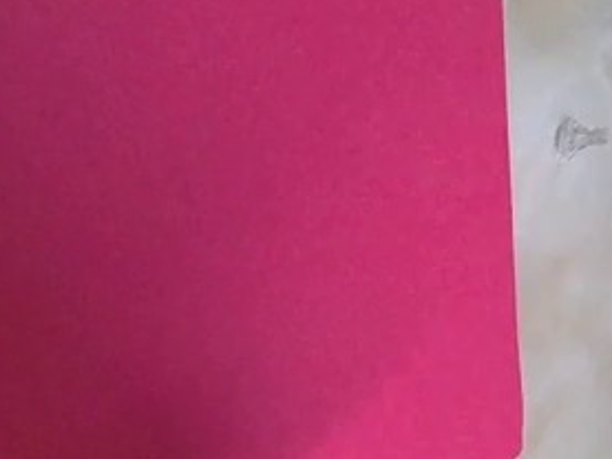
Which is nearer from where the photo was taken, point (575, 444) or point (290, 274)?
point (290, 274)

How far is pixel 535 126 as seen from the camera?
0.135 metres

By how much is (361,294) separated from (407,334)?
1.2cm

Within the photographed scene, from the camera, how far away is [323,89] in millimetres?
108

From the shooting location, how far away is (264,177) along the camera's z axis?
10.4 cm

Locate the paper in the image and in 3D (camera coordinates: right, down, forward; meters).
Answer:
[160, 188], at (-0.016, -0.004, 0.096)

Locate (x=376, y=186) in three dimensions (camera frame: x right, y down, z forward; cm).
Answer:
(0.9, -0.5, 11.6)

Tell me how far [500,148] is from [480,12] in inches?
0.78

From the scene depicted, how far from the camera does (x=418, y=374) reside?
12.8 cm

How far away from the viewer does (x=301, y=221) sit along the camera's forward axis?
10.9 cm

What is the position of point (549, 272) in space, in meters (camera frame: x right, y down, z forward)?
(0.040, 0.007, 0.144)

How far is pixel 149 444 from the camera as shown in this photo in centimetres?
9.9

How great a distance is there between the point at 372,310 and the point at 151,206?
0.124 feet

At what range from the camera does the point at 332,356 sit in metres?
0.116

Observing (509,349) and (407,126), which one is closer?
(407,126)

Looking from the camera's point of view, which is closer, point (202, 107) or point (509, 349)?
point (202, 107)

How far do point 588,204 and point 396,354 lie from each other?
4.7 cm

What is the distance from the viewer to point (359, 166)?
0.373 feet
